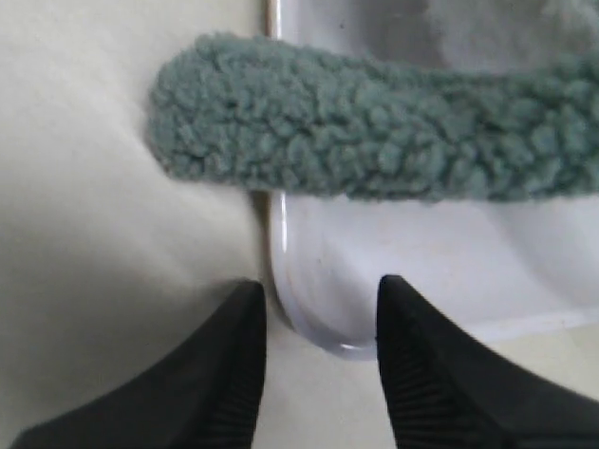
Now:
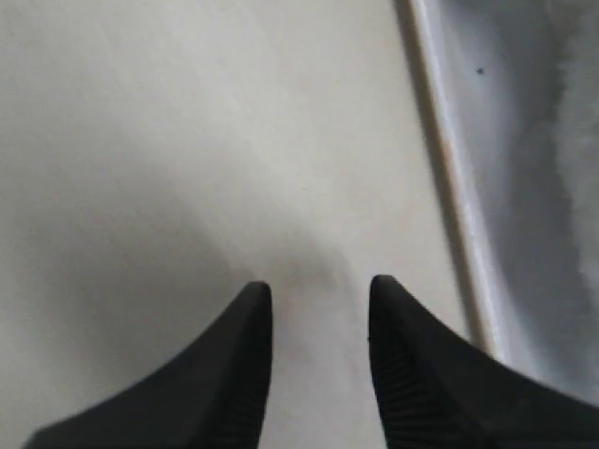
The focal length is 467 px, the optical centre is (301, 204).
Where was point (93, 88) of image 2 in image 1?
out of view
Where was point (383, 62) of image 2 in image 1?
out of view
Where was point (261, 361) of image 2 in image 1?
on the gripper
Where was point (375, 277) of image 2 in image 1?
on the gripper
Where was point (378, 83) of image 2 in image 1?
out of view
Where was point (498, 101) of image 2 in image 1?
out of view
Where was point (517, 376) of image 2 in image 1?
on the gripper
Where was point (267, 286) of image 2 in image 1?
on the gripper
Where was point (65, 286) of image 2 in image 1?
out of view
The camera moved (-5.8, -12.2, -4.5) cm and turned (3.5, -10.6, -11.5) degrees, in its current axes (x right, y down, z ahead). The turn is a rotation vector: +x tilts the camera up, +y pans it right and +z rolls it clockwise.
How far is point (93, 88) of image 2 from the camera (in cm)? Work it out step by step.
Same point in image 1: out of view, so can't triangulate
Depth by eye ~ 12.9 cm
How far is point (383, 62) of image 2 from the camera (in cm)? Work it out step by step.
Same point in image 1: out of view, so can't triangulate
Depth by eye ~ 14.8 cm
